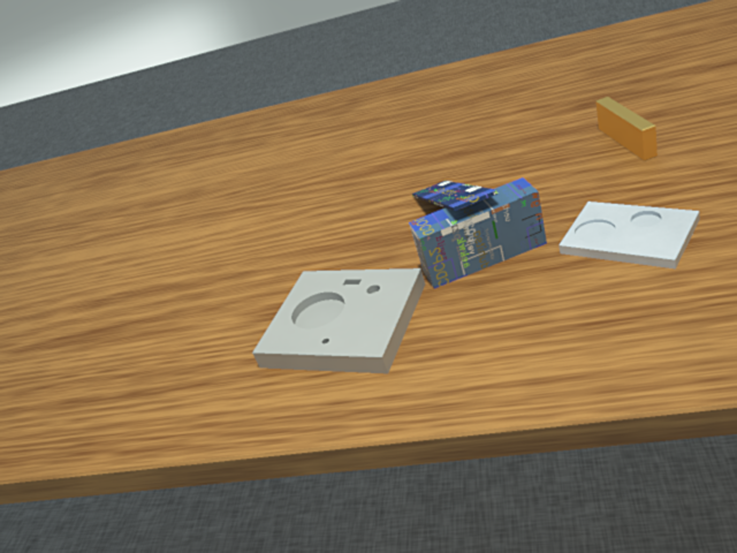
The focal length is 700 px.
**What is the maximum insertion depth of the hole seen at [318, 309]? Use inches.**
0.4 in

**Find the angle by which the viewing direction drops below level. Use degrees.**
34 deg

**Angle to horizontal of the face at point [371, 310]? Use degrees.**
0 deg

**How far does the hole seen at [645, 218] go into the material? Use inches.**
0.2 in

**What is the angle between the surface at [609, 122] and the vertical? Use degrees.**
0 deg

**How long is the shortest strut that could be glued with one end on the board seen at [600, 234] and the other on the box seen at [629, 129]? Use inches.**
3.6 in

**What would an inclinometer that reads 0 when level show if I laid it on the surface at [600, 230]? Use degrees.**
0 deg

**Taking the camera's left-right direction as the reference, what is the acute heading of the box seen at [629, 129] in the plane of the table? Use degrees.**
77 deg

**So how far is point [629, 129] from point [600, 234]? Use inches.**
6.2 in

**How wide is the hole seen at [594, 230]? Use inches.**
1.4 in

